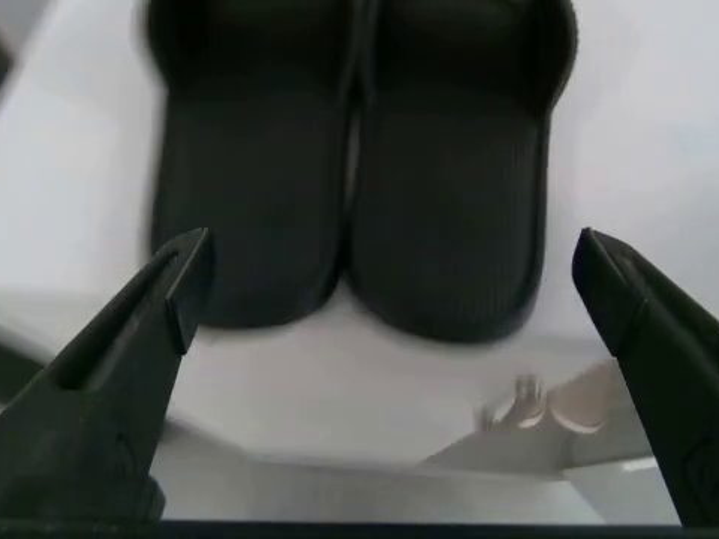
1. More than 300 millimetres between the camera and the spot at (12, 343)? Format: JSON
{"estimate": false}
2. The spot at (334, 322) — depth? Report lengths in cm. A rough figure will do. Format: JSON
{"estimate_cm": 22}
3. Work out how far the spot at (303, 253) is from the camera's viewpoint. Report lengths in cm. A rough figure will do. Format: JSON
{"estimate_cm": 19}
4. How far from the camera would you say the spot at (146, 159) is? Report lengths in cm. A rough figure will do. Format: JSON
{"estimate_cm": 26}
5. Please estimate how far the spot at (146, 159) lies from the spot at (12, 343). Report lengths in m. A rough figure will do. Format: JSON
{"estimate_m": 0.11}
